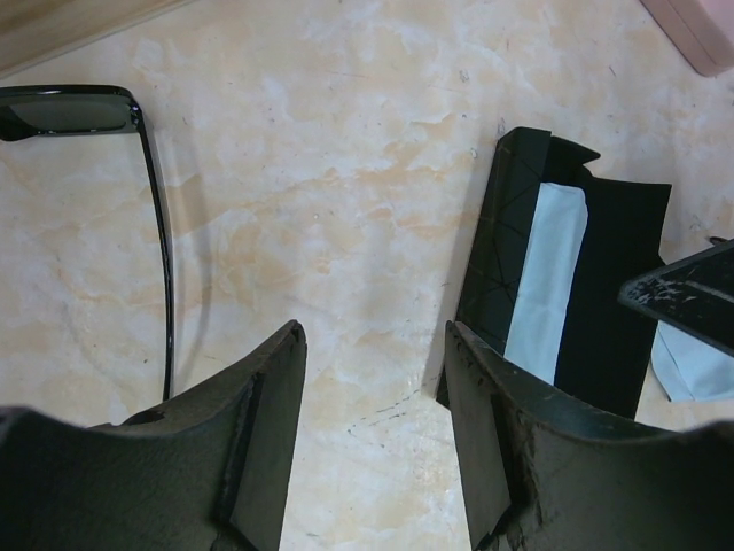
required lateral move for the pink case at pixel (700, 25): Right
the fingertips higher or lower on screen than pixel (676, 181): Lower
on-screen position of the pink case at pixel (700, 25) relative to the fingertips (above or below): Above
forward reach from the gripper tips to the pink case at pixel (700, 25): 223 millimeters
